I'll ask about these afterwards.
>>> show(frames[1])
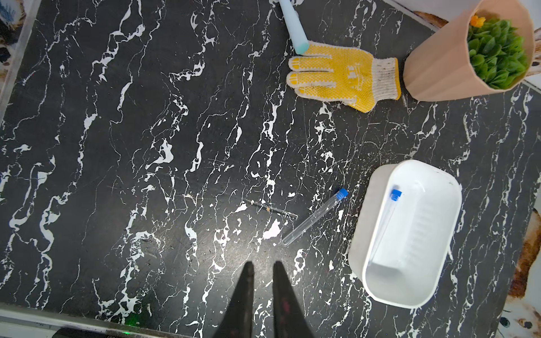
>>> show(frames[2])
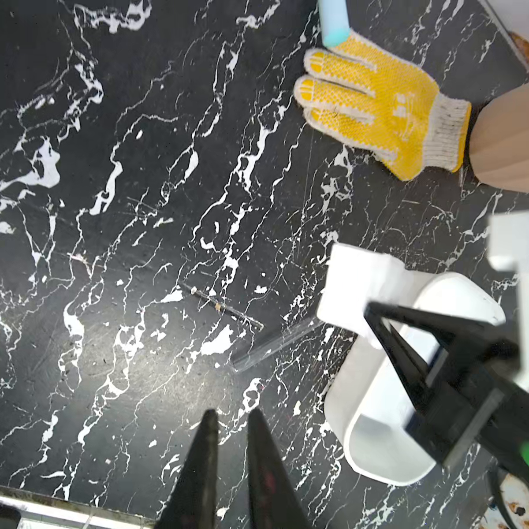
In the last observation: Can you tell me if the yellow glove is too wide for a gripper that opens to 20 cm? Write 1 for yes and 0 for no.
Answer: 0
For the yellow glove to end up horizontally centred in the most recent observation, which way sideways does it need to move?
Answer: Left.
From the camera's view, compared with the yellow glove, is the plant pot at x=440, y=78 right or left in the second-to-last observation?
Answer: Right.
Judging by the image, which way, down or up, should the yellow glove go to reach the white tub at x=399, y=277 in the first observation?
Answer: Down.
